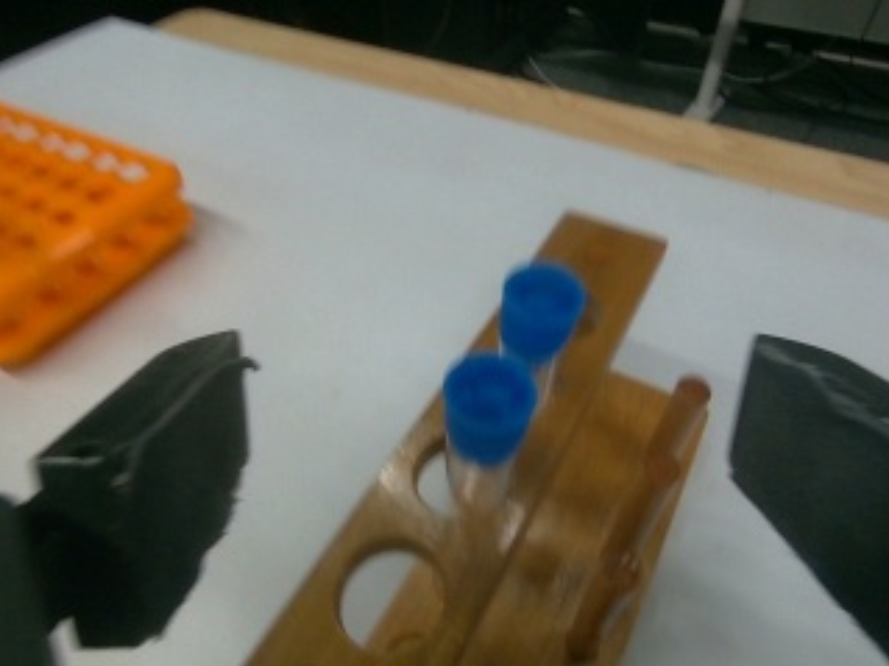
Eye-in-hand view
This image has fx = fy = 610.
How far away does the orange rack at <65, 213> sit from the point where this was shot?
11.3 inches
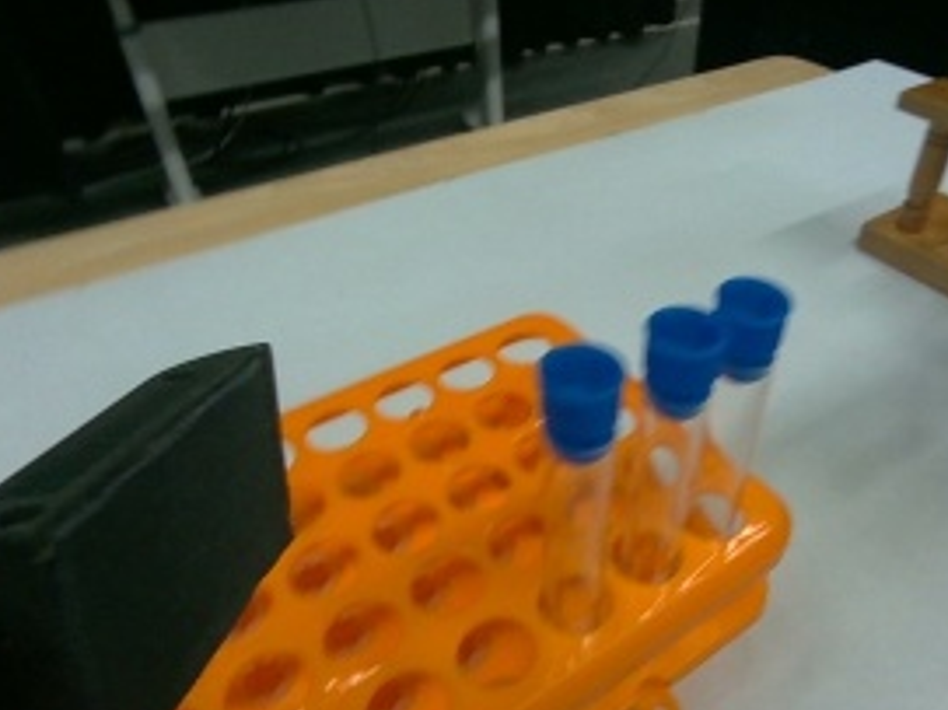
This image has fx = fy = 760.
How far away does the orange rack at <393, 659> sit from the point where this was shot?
6.7 inches
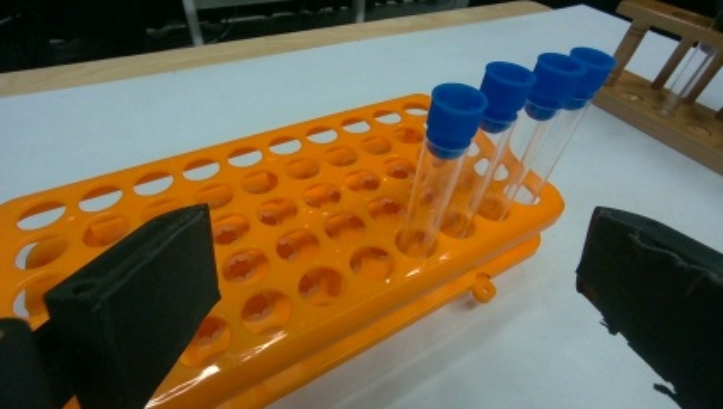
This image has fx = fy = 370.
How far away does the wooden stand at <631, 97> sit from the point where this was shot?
13.4 inches
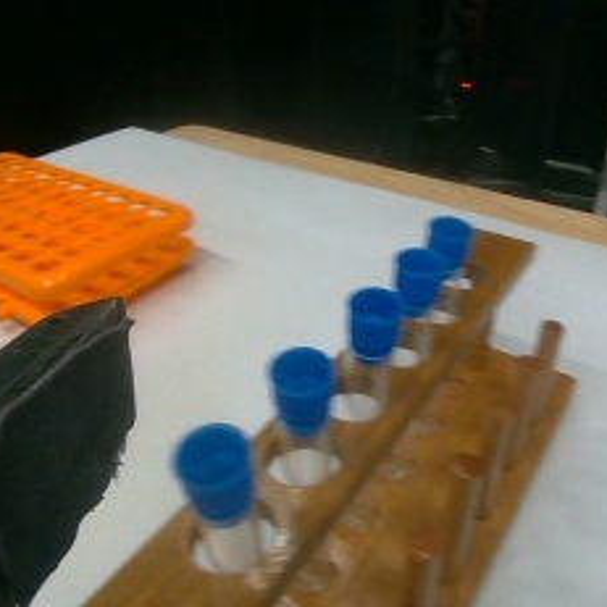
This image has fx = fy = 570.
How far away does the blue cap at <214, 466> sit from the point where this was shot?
4.9 inches
